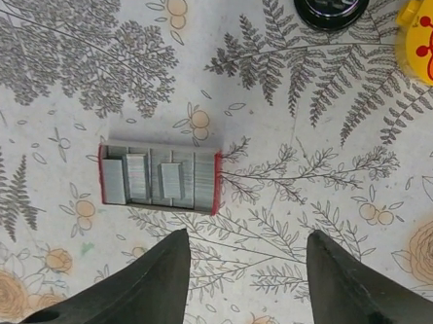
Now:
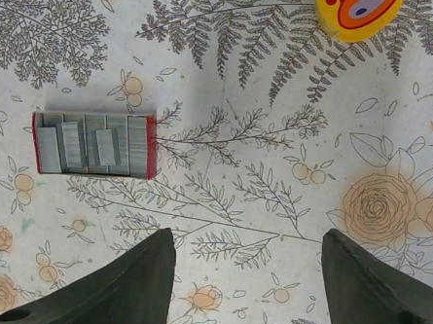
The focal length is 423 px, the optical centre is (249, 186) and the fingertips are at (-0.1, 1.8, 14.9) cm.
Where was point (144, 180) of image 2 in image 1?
[208, 214]
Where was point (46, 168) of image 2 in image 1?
[110, 199]
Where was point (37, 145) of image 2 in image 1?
[102, 176]
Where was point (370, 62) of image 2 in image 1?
out of view
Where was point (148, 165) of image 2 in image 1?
[213, 200]
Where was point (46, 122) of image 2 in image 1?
[111, 153]
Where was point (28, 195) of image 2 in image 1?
[89, 220]
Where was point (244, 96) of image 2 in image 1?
[315, 135]
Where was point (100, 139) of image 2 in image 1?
[165, 172]
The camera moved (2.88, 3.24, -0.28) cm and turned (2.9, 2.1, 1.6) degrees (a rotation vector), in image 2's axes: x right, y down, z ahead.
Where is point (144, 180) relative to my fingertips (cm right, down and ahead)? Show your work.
In image 1: (208, 214)
Lens distortion: small
With the camera's turn undone = (208, 214) rotated by (-2.9, -2.1, -1.6) degrees = (193, 237)
Parallax in y = 237 − 180 = 57 px
Pixels from centre = 237 − 186 = 51 px
Depth = (focal length × move down − pixels from centre × move ahead) ÷ parallax = (423 × 3.24 − 51 × (-0.28)) ÷ 57 = (1370.52 − (-14.28)) ÷ 57 = 1384.8 ÷ 57 = 24.3 cm
Right of the camera = (x − centre x) × depth ÷ focal length = (144 − 249) × 24.3 ÷ 423 = -6.0 cm
Down from the camera = (y − centre y) × depth ÷ focal length = (180 − 186) × 24.3 ÷ 423 = -0.3 cm
From the fingertips = (right, down, depth) − fingertips = (-6.0, -0.3, 24.3) − (-0.1, 1.8, 14.9) = (-5.9, -2.1, 9.4) cm
Between the fingers? no
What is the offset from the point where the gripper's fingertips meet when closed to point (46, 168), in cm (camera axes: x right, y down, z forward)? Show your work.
In image 1: (110, 199)
Lens distortion: small
With the camera's turn undone = (110, 199) rotated by (-2.9, -2.1, -1.6) degrees = (93, 225)
Parallax in y = 225 − 168 = 57 px
Pixels from centre = 225 − 186 = 39 px
Depth = (focal length × move down − pixels from centre × move ahead) ÷ parallax = (423 × 3.24 − 39 × (-0.28)) ÷ 57 = (1370.52 − (-10.92)) ÷ 57 = 1381.44 ÷ 57 = 24.2 cm
Right of the camera = (x − centre x) × depth ÷ focal length = (46 − 249) × 24.2 ÷ 423 = -11.6 cm
Down from the camera = (y − centre y) × depth ÷ focal length = (168 − 186) × 24.2 ÷ 423 = -1.0 cm
From the fingertips = (right, down, depth) − fingertips = (-11.6, -1.0, 24.2) − (-0.1, 1.8, 14.9) = (-11.5, -2.8, 9.3) cm
Between the fingers? no
